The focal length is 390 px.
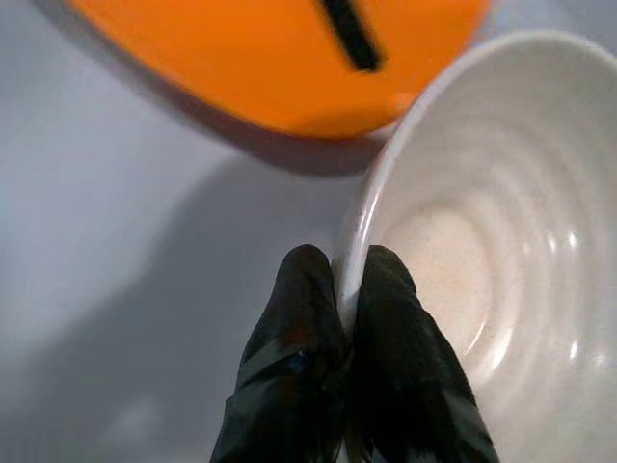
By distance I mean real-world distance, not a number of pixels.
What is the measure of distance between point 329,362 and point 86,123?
111 millimetres

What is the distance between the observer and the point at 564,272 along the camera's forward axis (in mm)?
159

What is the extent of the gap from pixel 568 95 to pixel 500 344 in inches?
3.83

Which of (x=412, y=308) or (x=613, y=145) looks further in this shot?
(x=613, y=145)

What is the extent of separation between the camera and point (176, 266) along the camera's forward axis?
132 mm

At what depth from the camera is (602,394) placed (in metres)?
0.15

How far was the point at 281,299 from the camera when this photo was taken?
0.07 metres

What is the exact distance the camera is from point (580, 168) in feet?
0.48

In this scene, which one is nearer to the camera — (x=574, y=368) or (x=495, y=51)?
(x=495, y=51)

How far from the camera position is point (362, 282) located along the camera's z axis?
0.244ft

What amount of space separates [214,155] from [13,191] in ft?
0.20

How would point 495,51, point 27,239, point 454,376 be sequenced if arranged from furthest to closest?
point 27,239, point 495,51, point 454,376

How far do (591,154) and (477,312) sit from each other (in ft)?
0.24

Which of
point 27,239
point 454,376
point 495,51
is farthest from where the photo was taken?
point 27,239

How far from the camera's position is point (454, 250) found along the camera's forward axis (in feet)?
0.49

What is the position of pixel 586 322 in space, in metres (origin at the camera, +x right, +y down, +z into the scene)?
(0.112, 0.038, 0.157)

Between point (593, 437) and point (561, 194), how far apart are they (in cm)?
9.1

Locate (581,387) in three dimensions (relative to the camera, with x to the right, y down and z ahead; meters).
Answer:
(0.107, 0.062, 0.152)

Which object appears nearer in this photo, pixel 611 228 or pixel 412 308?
pixel 412 308

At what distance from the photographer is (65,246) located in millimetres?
121

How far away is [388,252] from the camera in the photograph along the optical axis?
0.09 m

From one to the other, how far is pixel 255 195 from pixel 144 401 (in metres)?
0.08

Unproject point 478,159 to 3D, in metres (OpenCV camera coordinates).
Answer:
(0.061, -0.025, 0.140)
